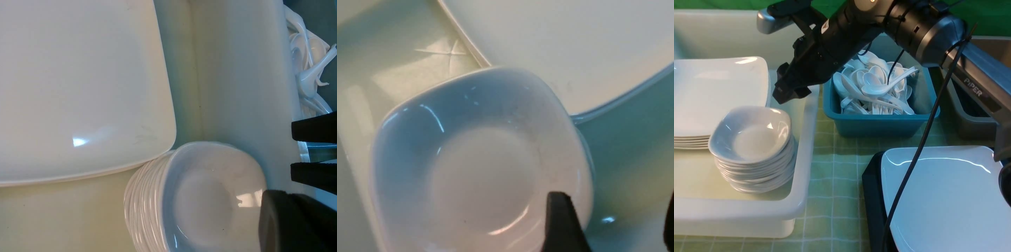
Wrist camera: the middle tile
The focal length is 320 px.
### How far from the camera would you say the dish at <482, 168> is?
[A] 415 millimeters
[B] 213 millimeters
[B] 213 millimeters

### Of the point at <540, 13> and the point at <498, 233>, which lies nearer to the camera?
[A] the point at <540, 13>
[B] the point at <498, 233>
[B] the point at <498, 233>

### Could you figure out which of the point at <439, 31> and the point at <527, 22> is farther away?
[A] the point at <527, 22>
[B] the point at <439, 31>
[B] the point at <439, 31>

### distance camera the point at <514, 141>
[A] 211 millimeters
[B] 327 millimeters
[A] 211 millimeters

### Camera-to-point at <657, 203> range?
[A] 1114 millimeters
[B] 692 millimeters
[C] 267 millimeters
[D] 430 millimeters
[C] 267 millimeters

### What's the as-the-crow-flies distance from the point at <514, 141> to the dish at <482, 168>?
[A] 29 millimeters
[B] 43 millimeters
[A] 29 millimeters

